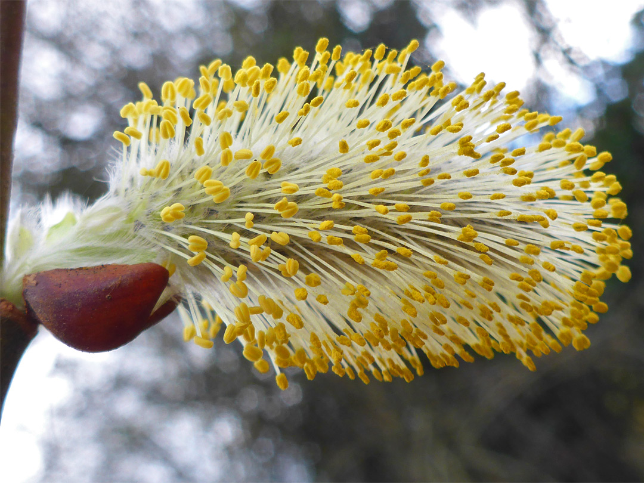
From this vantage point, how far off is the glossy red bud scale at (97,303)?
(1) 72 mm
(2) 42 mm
2
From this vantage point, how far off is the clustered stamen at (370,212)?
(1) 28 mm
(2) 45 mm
2
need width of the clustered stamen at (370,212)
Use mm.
23 mm
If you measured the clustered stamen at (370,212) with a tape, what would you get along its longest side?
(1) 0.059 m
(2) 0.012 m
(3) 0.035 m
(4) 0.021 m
3
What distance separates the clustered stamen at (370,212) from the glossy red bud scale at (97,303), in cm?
1.8 cm
